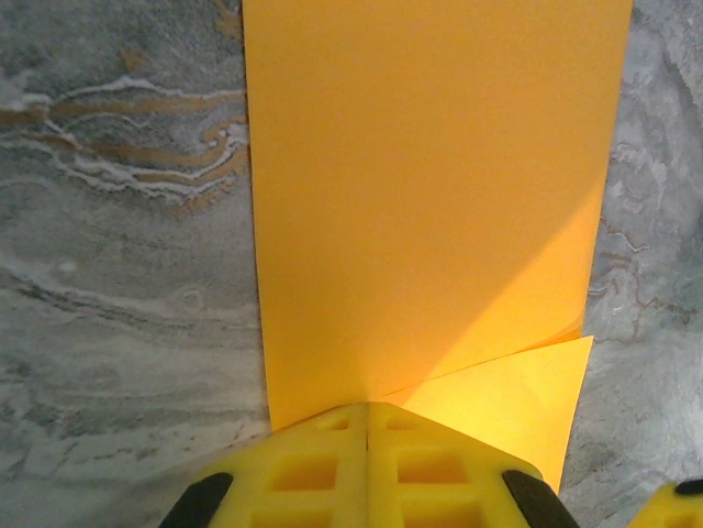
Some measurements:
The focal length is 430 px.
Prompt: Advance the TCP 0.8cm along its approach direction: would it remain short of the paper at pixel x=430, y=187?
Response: yes

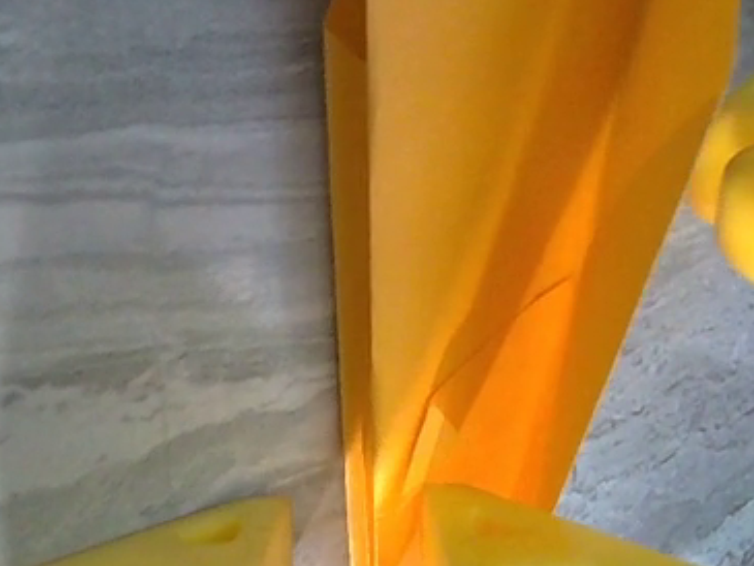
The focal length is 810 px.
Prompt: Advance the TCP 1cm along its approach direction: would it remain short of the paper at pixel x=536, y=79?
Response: yes

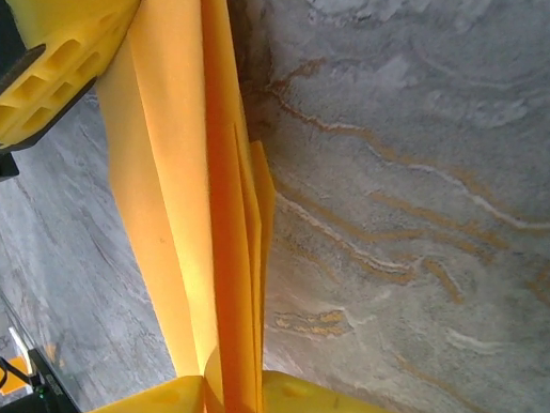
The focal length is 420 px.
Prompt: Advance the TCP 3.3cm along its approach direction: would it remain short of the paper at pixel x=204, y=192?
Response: no

